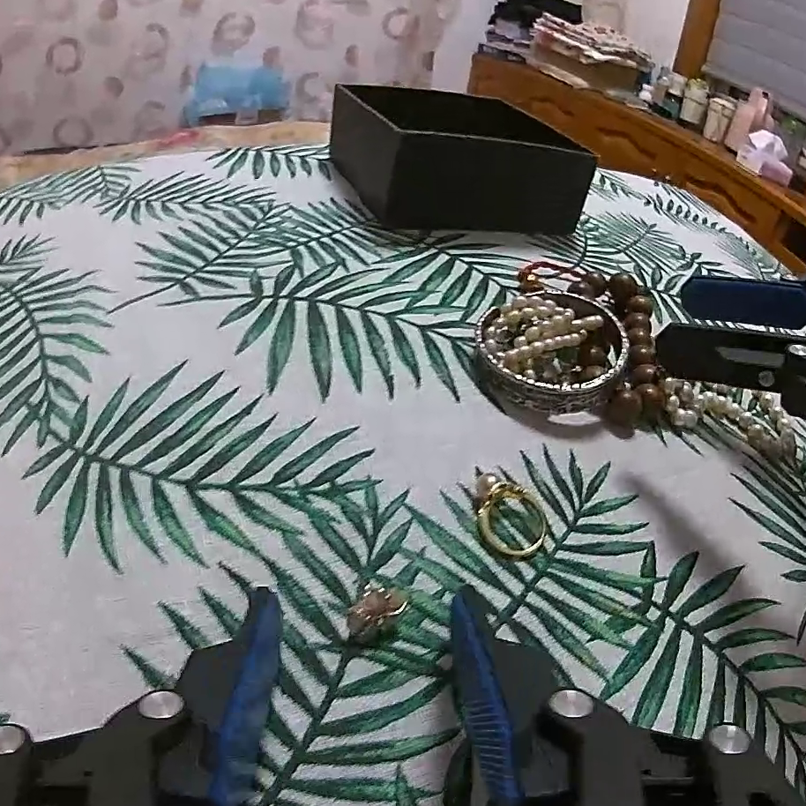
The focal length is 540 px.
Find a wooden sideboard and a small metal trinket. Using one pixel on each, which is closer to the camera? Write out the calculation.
Wooden sideboard: pixel (630, 138), depth ~ 127.3 cm
Small metal trinket: pixel (375, 612), depth ~ 12.7 cm
Compare the depths: 12.7 < 127.3
Closer: small metal trinket
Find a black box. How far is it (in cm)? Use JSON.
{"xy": [429, 158], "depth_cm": 23.6}
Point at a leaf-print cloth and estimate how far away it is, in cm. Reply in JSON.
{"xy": [145, 393], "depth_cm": 17.2}
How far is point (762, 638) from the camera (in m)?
0.14
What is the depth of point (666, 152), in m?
1.17
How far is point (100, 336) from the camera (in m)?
0.19
